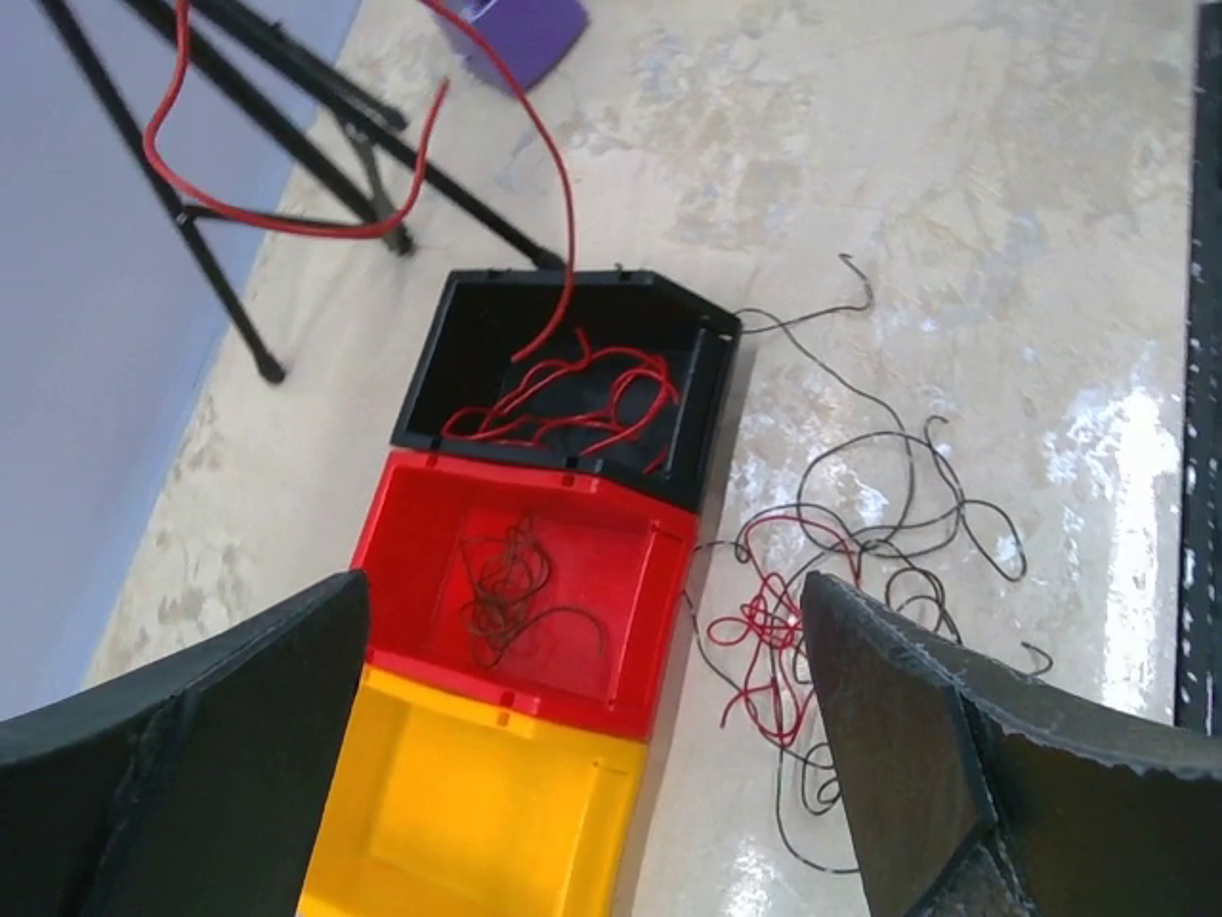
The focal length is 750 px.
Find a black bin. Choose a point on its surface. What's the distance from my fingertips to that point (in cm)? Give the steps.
Where the fingertips would meet: at (581, 587), depth ~ 14.8 cm
Black bin: at (489, 310), depth ~ 48.4 cm
Forward = object depth - fingertip depth = 48.4 - 14.8 = 33.6 cm
Right of the fingertips ~ -7.9 cm
Down from the fingertips ~ -12.5 cm
Total distance = sqrt(forward**2 + right**2 + down**2) = sqrt(33.6**2 + (-7.9)**2 + (-12.5)**2) = 36.7 cm
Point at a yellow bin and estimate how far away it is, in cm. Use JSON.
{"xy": [468, 810], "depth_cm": 42.6}
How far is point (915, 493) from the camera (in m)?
0.40
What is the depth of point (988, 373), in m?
0.40
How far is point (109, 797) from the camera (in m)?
0.07
